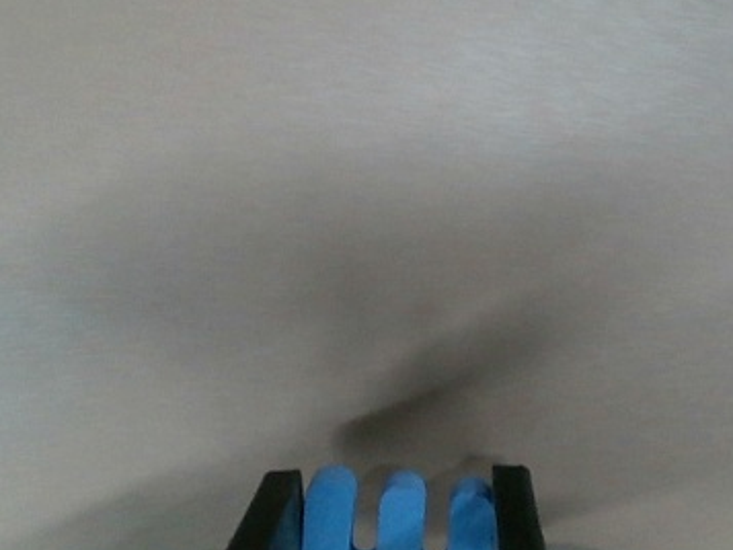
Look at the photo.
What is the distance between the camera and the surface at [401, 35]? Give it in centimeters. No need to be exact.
15 cm.
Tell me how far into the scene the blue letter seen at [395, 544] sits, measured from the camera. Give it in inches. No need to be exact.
6 in.
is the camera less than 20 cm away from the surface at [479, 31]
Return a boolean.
True
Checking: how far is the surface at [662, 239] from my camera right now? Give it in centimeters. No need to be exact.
15 cm.
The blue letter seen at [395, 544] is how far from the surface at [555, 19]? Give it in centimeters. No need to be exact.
10 cm.
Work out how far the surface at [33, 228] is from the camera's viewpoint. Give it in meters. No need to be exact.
0.16 m.
